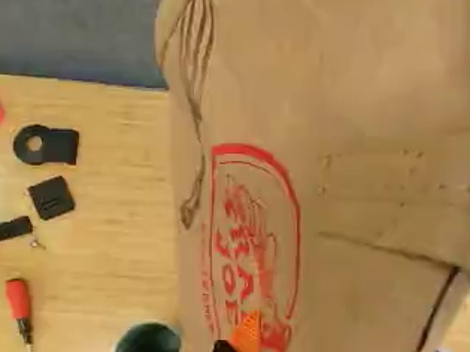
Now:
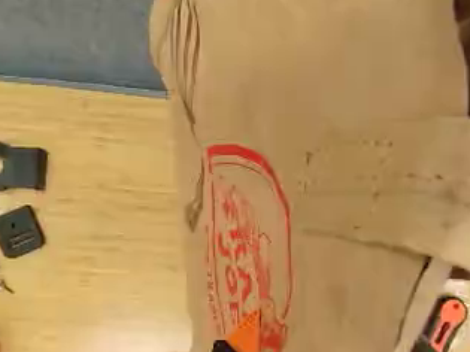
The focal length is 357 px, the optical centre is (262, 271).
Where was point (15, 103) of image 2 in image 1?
[53, 95]
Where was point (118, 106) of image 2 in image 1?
[139, 98]
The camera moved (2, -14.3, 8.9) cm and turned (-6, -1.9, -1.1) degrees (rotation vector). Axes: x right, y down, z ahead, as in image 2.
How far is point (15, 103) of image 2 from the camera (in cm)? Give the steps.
Same point in image 1: (53, 95)
Lens distortion: small
With the camera's turn undone = (53, 95) rotated by (6, 1.9, 1.1) degrees = (61, 46)
Disparity in y = 46 - 103 = -57 px
Pixels from centre = 46 - 271 = -225 px
Depth = (focal length × move down - pixels from centre × move ahead) / disparity = (357 × (-14.3) - (-225) × 8.9) / (-57) = (-5105.1 - (-2002.5)) / (-57) = -3102.6 / (-57) = 54.4 cm
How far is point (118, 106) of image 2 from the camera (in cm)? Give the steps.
Same point in image 1: (139, 98)
Lens distortion: small
With the camera's turn undone = (139, 98) rotated by (6, 1.9, 1.1) degrees = (149, 49)
Disparity in y = 49 - 106 = -57 px
Pixels from centre = 49 - 271 = -222 px
Depth = (focal length × move down - pixels from centre × move ahead) / disparity = (357 × (-14.3) - (-222) × 8.9) / (-57) = (-5105.1 - (-1975.8)) / (-57) = -3129.3 / (-57) = 54.9 cm
